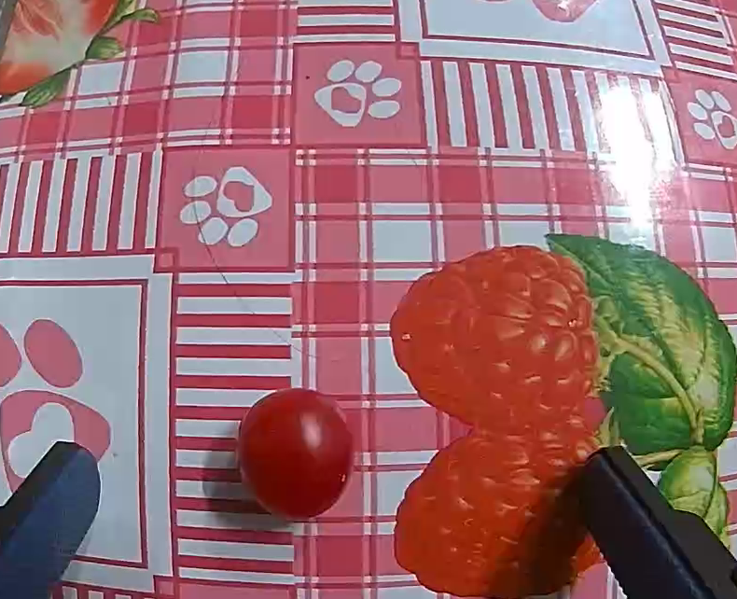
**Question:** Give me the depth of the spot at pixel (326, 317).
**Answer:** Around 4.7 in

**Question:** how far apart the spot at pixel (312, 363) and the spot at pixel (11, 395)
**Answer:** Around 2.7 in

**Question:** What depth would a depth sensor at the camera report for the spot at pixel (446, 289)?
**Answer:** Around 4.8 in

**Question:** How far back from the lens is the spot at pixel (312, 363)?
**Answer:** Around 4.6 in

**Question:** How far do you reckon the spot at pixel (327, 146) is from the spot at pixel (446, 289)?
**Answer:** Around 1.6 in

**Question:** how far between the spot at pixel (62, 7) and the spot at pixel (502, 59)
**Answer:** Around 4.8 in

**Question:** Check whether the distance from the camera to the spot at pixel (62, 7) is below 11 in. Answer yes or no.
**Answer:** Yes

